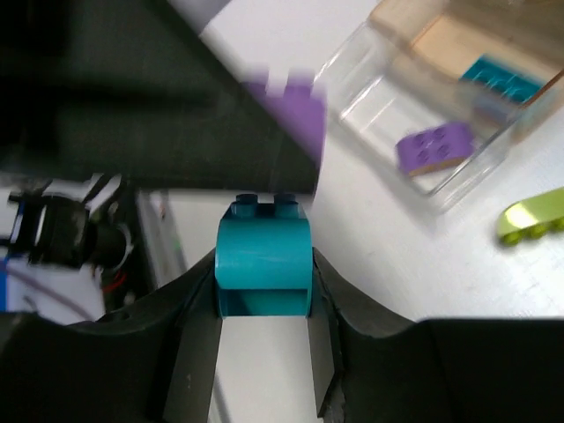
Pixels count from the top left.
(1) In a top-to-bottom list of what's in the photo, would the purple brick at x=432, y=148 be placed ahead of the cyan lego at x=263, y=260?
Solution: yes
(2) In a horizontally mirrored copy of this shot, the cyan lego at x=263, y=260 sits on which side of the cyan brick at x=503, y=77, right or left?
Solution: right
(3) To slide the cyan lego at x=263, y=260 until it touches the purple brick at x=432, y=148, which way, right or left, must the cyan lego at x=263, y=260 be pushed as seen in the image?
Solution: right
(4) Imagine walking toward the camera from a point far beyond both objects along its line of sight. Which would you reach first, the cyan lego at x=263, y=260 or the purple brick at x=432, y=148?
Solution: the purple brick
